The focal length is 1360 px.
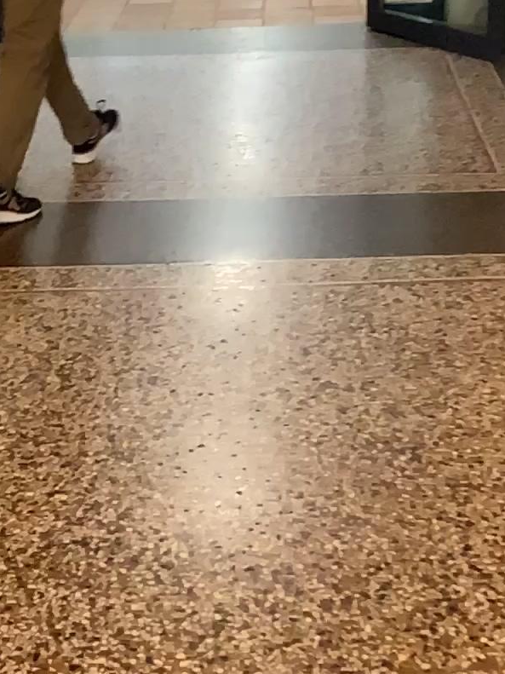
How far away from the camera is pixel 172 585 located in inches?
98.5

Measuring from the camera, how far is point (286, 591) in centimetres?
247

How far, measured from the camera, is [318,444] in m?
2.93

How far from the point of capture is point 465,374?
3202mm

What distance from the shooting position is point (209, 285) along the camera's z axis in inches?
147

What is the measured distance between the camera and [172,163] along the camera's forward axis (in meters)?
4.65

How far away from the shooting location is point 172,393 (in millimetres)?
3164

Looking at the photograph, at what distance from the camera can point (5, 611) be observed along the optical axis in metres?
2.44

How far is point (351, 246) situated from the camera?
3.95 metres
